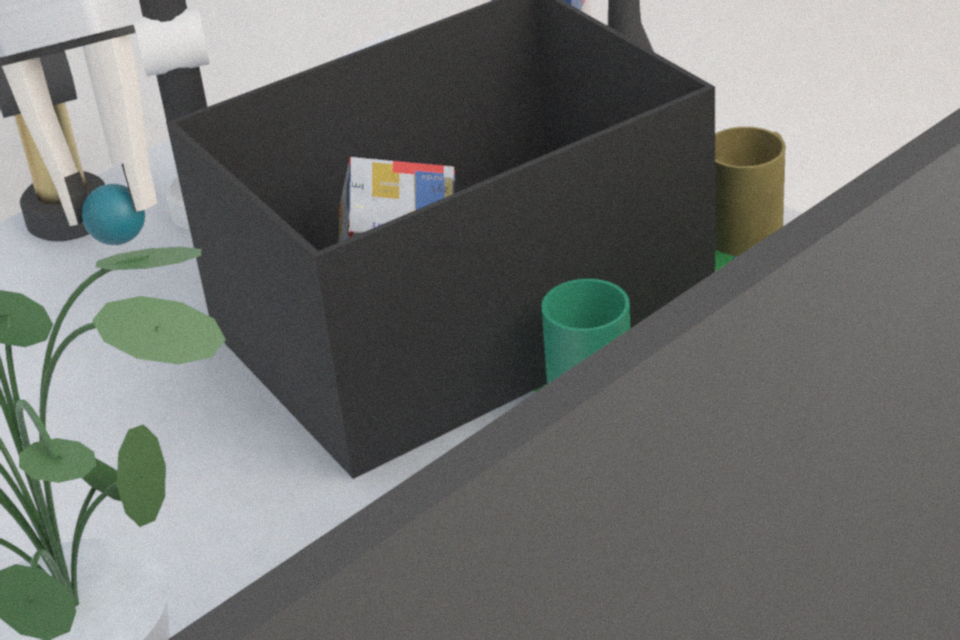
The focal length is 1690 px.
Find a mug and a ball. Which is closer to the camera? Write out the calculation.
Mug: pixel (748, 187), depth: about 153.0 cm
Ball: pixel (112, 215), depth: about 114.7 cm
Compare the depths: 114.7 < 153.0
Closer to the camera: ball
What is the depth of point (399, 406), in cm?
136.2
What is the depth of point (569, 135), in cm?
161.9
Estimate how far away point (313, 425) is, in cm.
140.5
